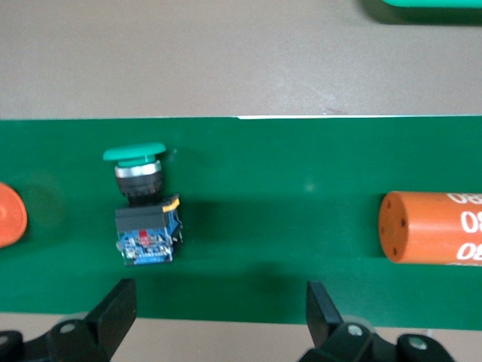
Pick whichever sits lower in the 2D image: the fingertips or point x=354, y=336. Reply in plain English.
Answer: Point x=354, y=336 is lower in the 2D image.
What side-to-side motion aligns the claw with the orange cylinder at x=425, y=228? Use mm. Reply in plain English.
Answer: Measured left/right from the fingertips, the orange cylinder at x=425, y=228 sits 112 millimeters to the right.
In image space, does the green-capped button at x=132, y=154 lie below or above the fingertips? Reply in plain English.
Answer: In the picture, the green-capped button at x=132, y=154 is above the fingertips.
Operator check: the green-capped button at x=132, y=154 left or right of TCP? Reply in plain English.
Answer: The lateral correction needed for the green-capped button at x=132, y=154 is to the left.
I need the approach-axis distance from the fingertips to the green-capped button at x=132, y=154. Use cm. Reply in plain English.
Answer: The forward offset of the green-capped button at x=132, y=154 from the gripper's fingertips along the approach axis is 3.2 centimeters.
